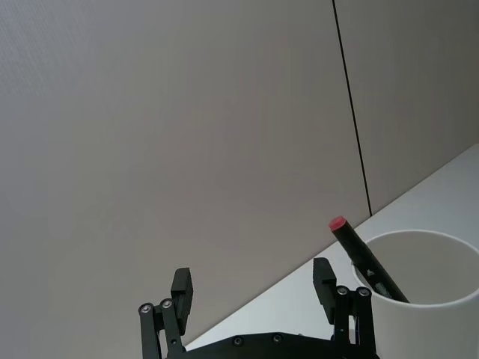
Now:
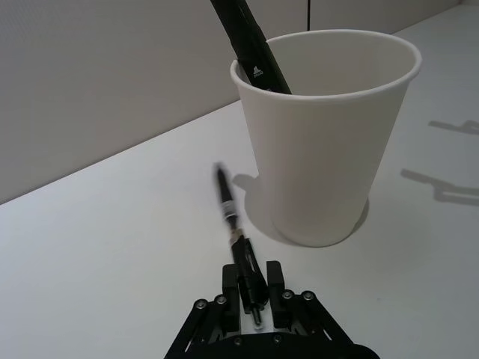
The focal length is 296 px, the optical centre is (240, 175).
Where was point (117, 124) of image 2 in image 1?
[235, 289]
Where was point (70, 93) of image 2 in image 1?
[206, 272]
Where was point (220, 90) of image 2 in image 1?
[306, 247]
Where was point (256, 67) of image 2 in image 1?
[369, 270]
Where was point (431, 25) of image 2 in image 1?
[468, 159]
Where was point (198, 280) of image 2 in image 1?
out of view
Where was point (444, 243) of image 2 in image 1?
out of view
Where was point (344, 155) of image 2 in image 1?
[453, 337]
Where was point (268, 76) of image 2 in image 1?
[378, 275]
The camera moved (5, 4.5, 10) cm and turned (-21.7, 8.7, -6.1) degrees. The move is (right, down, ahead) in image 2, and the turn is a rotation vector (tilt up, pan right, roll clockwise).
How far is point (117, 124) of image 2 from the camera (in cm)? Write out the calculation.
In image 1: (235, 289)
Lens distortion: small
With the camera's turn undone = (235, 289) rotated by (21.7, -8.7, 6.1) degrees = (185, 169)
Shift in x = 185 − 117 = 68 px
Pixels from centre = 185 − 240 = -55 px
Depth = (focal length × move right − pixels from centre × move ahead) ÷ shift = (296 × 5 − (-55) × 10) ÷ 68 = (1480 − (-550)) ÷ 68 = 2030 ÷ 68 = 29.9 cm
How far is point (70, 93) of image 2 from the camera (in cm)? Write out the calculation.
In image 1: (206, 272)
Lens distortion: small
With the camera's turn undone = (206, 272) rotated by (21.7, -8.7, 6.1) degrees = (157, 151)
Shift in x = 157 − 70 = 87 px
Pixels from centre = 157 − 240 = -83 px
Depth = (focal length × move right − pixels from centre × move ahead) ÷ shift = (296 × 5 − (-83) × 10) ÷ 87 = (1480 − (-830)) ÷ 87 = 2310 ÷ 87 = 26.6 cm
